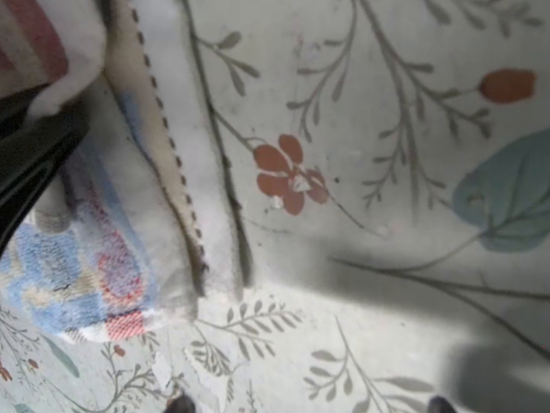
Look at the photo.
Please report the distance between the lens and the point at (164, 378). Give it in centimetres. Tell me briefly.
The distance between the lens and the point at (164, 378) is 17.1 cm.
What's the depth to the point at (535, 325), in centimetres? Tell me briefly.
Along the camera's viewing axis, the point at (535, 325) is 8.2 cm out.
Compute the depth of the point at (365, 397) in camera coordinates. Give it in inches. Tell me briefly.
The distance from the camera to the point at (365, 397) is 4.5 in.
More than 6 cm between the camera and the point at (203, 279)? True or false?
true
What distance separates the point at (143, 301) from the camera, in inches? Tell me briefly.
Measured from the camera, the point at (143, 301) is 5.6 in away.
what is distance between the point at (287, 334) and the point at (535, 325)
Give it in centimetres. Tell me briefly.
Taking depth into account, the point at (287, 334) and the point at (535, 325) are 6.3 cm apart.
